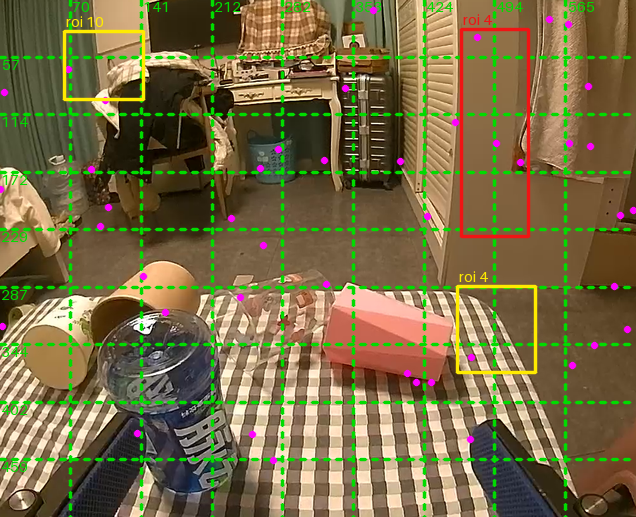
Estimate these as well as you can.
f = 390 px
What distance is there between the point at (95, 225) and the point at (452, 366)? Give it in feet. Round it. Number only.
8
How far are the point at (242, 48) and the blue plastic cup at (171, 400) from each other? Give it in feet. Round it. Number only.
9
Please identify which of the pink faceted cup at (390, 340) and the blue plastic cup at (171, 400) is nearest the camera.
blue plastic cup
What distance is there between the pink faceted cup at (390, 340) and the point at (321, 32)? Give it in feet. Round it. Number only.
8
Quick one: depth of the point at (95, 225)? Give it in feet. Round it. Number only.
7
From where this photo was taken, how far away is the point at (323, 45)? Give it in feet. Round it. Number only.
7
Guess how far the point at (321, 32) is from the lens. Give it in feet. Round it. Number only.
7
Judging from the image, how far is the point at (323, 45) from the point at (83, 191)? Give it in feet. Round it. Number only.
6
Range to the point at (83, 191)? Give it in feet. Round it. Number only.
8
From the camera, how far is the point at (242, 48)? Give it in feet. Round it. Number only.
8
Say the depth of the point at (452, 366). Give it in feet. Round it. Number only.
1
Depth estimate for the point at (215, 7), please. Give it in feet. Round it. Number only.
7
